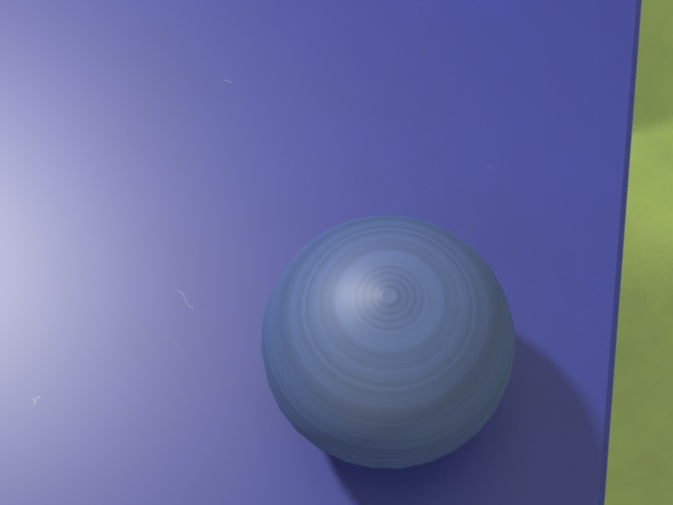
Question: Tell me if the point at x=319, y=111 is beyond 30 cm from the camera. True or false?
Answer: True

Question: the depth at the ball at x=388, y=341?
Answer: 31.9 cm

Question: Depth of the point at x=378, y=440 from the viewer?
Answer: 32.8 cm

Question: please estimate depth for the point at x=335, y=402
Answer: 32.5 cm

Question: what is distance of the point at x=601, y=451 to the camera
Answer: 37.4 cm

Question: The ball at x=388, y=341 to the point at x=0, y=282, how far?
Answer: 13.8 cm

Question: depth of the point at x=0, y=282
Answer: 39.8 cm

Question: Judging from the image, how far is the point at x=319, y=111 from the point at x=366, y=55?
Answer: 2.5 cm

